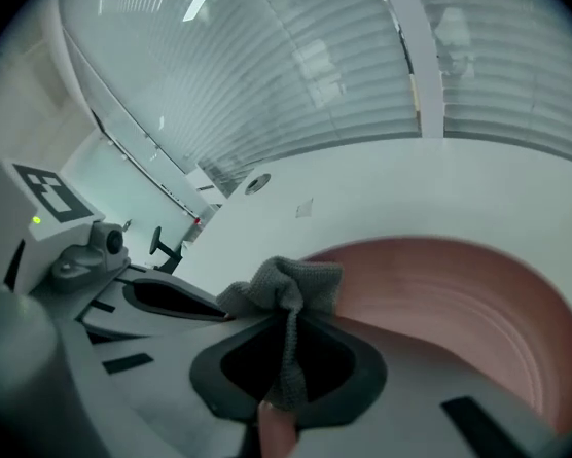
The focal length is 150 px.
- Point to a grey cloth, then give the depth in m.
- (283, 278), 0.106 m
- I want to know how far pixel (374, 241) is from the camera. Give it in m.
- Around 0.081 m
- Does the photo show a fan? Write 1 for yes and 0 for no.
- 0
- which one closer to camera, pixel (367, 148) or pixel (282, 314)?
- Pixel (282, 314)
